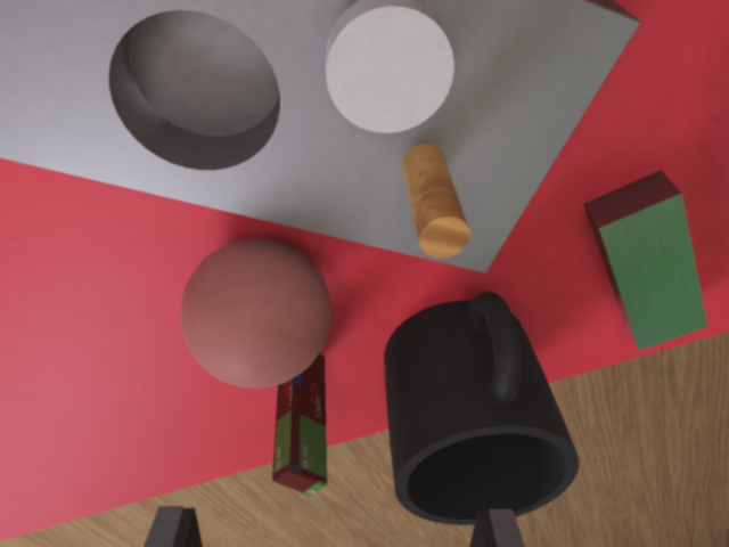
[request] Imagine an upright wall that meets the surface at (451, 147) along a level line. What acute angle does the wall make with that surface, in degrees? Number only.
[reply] 90
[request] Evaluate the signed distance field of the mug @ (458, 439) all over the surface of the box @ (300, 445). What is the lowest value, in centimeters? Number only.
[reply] 2.7
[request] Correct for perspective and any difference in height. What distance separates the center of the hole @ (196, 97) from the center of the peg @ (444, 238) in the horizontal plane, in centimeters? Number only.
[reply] 7.3
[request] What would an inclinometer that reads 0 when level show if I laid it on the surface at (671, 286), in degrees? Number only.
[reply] 0
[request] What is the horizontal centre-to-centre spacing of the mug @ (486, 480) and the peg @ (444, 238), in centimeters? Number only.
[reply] 12.4
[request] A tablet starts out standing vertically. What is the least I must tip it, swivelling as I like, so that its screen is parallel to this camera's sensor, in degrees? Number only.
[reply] 49
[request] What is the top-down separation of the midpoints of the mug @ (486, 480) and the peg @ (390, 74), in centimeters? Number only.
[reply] 16.0
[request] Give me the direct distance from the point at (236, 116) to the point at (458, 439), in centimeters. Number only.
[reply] 14.0
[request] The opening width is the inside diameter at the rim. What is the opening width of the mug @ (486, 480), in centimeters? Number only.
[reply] 6.5
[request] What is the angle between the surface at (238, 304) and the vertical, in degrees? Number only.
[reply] 40
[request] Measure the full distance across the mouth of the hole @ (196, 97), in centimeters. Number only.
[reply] 4.9
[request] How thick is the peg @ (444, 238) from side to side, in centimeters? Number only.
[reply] 1.4
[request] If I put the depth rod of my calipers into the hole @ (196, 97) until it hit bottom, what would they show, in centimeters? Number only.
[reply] 2.3
